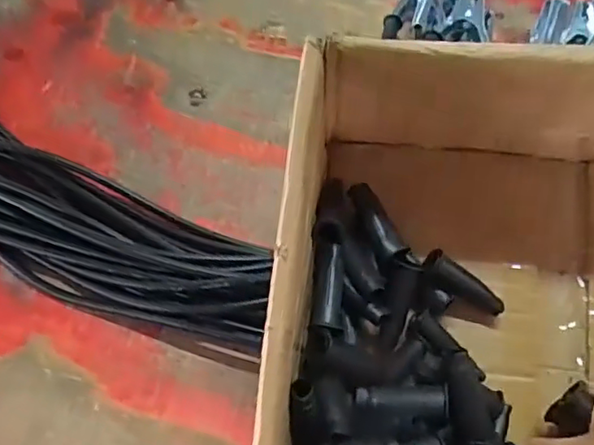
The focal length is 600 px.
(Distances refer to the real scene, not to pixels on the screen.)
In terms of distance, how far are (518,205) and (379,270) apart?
0.448ft

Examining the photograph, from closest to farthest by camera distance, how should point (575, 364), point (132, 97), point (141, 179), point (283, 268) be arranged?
point (283, 268), point (575, 364), point (141, 179), point (132, 97)

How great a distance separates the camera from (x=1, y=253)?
542mm

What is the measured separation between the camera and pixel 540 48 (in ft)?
1.119

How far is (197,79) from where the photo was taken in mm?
670

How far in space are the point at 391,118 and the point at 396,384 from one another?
0.193 m

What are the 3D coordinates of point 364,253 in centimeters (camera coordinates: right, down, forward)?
(4.9, 2.3, 43.7)

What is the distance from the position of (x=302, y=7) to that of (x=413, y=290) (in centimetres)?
45.3

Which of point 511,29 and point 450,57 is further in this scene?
point 511,29

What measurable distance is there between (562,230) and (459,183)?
86mm

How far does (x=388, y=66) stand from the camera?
367mm

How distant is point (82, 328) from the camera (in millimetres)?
511

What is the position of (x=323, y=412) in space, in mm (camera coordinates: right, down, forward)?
(16, 119, 372)

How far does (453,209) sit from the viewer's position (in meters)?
0.483

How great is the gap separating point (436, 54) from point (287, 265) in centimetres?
15.5

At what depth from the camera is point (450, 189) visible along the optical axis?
487mm

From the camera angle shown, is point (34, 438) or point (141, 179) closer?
point (34, 438)

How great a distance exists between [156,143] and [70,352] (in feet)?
0.760

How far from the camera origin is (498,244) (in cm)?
46.9

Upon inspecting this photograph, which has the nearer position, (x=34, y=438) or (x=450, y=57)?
(x=450, y=57)

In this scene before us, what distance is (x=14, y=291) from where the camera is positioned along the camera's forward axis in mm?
529

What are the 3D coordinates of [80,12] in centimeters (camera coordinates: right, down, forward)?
(-26.5, -25.6, 72.9)

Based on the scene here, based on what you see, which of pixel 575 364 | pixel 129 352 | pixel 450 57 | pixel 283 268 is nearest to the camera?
pixel 283 268
